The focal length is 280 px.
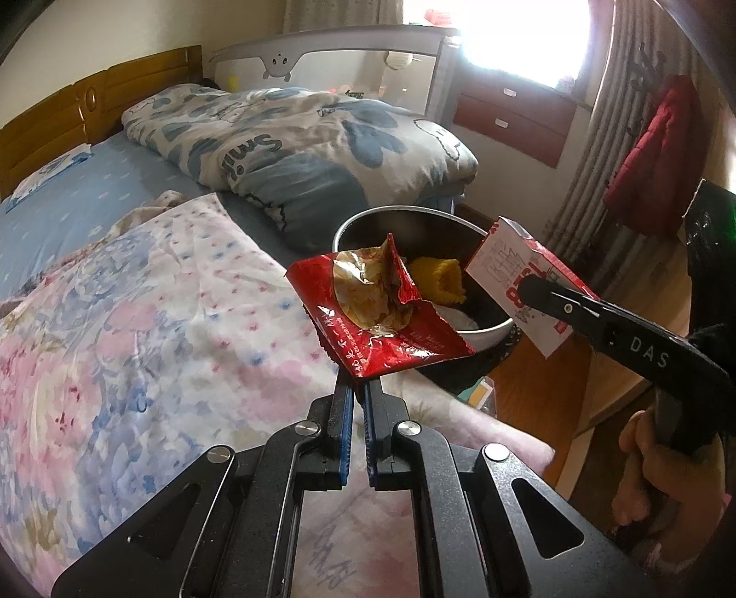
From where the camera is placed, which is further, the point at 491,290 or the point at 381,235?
the point at 381,235

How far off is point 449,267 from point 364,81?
3.076ft

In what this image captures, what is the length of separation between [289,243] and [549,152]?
144.8cm

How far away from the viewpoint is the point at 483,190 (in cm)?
146.9

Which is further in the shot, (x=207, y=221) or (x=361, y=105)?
(x=361, y=105)

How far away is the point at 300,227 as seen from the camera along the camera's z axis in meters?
0.411

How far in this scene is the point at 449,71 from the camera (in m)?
0.609

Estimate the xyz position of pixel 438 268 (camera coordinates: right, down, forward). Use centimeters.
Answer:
(9.6, -3.8, 31.3)

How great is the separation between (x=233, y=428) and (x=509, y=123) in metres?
1.693

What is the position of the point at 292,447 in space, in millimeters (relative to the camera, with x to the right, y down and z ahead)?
(-17, 40, 71)

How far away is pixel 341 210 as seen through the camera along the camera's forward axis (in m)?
0.408

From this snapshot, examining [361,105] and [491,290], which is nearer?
[491,290]

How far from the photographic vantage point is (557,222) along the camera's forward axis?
3.670ft

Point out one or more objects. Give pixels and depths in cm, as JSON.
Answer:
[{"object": "trash bin", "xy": [494, 328], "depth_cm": 20.3}, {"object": "carton", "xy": [501, 264], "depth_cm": 16.3}, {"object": "floral quilt", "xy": [138, 322], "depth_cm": 20.0}, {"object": "torn red snack wrapper", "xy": [377, 312], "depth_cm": 12.4}]

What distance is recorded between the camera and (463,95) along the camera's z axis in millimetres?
1220

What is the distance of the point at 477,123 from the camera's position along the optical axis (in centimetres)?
126.7

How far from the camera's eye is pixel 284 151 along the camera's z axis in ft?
1.351

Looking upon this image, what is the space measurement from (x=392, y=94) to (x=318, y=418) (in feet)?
3.458
